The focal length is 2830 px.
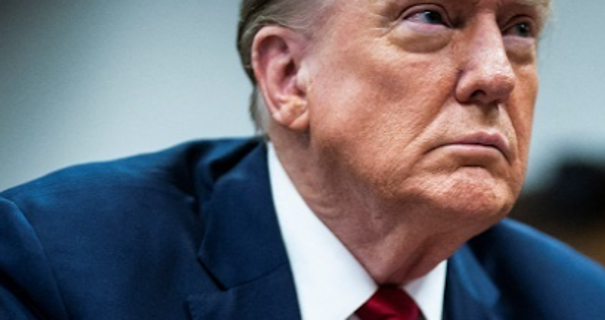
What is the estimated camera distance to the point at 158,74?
19.7m

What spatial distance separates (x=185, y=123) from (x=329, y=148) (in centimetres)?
1513

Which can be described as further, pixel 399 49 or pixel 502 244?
pixel 502 244

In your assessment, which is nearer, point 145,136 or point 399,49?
point 399,49

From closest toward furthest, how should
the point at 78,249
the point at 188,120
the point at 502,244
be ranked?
the point at 78,249, the point at 502,244, the point at 188,120

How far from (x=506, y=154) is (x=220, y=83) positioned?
15.2 meters

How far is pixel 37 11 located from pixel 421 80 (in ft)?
56.0

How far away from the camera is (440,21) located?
3961mm

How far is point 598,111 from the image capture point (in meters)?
17.3

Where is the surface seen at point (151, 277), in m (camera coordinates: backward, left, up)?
(-3.89, 0.21, -0.16)

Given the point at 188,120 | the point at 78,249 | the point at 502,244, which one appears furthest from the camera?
the point at 188,120

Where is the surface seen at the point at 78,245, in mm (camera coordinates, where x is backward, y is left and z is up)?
(-3830, 302, -116)

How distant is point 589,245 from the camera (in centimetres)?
1778

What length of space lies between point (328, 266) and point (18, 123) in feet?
55.5

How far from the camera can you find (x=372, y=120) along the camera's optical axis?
12.9 ft

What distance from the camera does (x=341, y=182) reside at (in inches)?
162

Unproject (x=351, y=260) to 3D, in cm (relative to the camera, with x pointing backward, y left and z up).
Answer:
(-416, -7, -15)

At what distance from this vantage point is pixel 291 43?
13.8 ft

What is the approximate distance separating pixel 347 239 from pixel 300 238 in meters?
0.08

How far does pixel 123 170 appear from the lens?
417cm

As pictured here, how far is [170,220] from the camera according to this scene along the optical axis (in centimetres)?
407

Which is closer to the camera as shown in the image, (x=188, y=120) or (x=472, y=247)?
(x=472, y=247)

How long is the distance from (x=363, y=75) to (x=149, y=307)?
451 mm
